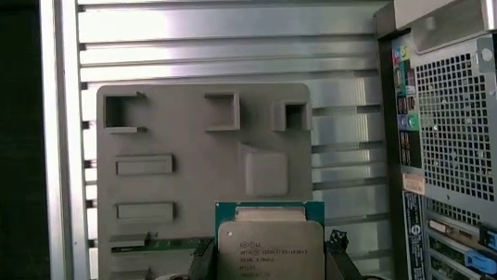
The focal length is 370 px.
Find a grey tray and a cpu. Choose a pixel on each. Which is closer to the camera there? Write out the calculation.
Grey tray: pixel (184, 133), depth ≈ 37.4 cm
Cpu: pixel (269, 265), depth ≈ 14.5 cm
Comparison: 14.5 < 37.4
Closer to the camera: cpu
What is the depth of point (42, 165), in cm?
114.5
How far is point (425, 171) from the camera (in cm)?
34.3
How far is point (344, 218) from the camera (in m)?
0.395
